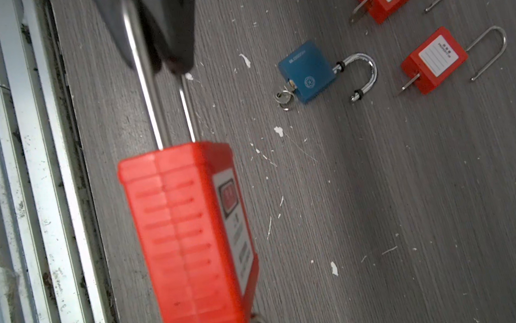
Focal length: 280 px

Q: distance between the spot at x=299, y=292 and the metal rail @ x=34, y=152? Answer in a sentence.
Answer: The straight-line distance between the spot at x=299, y=292 and the metal rail @ x=34, y=152 is 28.6 cm.
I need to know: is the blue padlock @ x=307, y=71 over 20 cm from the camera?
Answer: Yes
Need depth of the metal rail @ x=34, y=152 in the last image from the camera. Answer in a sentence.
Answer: The z-distance from the camera to the metal rail @ x=34, y=152 in the last image is 28.2 cm.
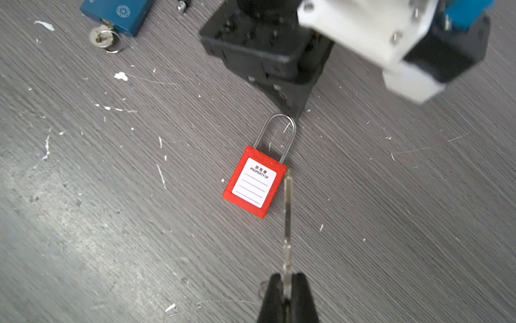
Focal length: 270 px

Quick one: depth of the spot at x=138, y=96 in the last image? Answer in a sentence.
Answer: From the lens, the spot at x=138, y=96 in the last image is about 24.7 cm away.
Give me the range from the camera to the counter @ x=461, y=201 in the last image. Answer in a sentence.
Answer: The image puts the counter @ x=461, y=201 in the last image at a depth of 26.2 cm.
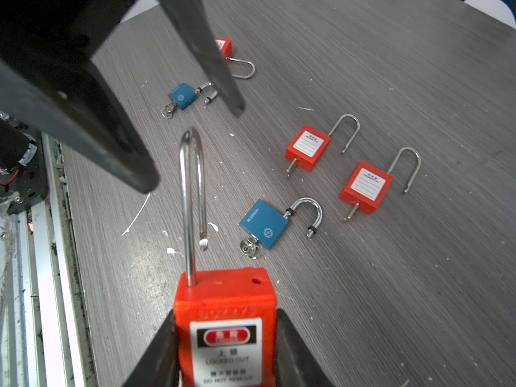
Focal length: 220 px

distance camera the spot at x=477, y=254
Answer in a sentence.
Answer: Measured from the camera, the spot at x=477, y=254 is 25.9 cm away.
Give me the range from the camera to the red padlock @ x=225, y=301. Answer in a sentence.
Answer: The z-distance from the camera to the red padlock @ x=225, y=301 is 7.9 cm.
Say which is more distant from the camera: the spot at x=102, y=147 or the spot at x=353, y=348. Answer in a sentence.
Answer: For the spot at x=102, y=147 versus the spot at x=353, y=348, the deeper object is the spot at x=353, y=348.
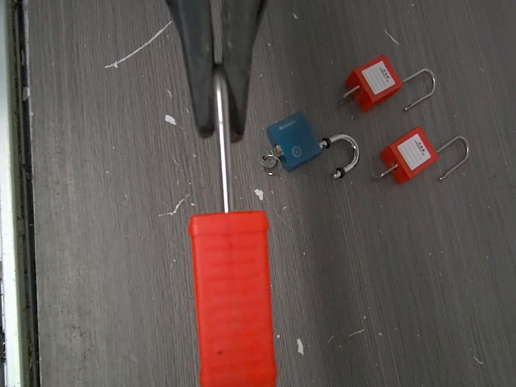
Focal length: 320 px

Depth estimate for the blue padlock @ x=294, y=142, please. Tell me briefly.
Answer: The blue padlock @ x=294, y=142 is at a depth of 30.9 cm.
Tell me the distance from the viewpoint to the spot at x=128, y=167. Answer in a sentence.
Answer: Measured from the camera, the spot at x=128, y=167 is 29.0 cm away.
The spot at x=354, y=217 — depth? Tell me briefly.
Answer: The camera depth at the spot at x=354, y=217 is 32.0 cm.
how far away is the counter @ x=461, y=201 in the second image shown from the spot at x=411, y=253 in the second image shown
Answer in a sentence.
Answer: The Euclidean distance from the spot at x=411, y=253 in the second image shown to the counter @ x=461, y=201 in the second image shown measures 7.6 cm.
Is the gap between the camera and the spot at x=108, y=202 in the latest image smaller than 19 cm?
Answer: No
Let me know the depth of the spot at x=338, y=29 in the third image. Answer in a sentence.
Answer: In camera coordinates, the spot at x=338, y=29 in the third image has a depth of 41.1 cm.
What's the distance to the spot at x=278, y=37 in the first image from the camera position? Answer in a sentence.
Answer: From the lens, the spot at x=278, y=37 in the first image is about 29.5 cm away.
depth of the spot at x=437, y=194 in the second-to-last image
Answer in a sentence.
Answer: The distance from the camera to the spot at x=437, y=194 in the second-to-last image is 28.6 cm.
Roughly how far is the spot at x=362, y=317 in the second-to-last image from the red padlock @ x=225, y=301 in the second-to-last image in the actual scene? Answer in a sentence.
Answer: The 3D distance between the spot at x=362, y=317 in the second-to-last image and the red padlock @ x=225, y=301 in the second-to-last image comes to 20.7 cm.
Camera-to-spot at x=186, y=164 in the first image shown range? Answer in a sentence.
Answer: Relative to the camera, the spot at x=186, y=164 in the first image shown sits at a depth of 6.3 cm.
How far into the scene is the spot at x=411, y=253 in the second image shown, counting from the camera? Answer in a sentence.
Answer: The camera sees the spot at x=411, y=253 in the second image shown at a depth of 25.4 cm.
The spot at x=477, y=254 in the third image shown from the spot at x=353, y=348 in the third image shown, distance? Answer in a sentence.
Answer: The direct distance between the spot at x=477, y=254 in the third image shown and the spot at x=353, y=348 in the third image shown works out to 15.9 cm.
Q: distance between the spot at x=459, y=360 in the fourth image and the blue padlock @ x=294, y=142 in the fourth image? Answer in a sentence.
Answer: The direct distance between the spot at x=459, y=360 in the fourth image and the blue padlock @ x=294, y=142 in the fourth image works out to 26.4 cm.
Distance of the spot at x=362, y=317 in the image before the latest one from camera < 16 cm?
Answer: No
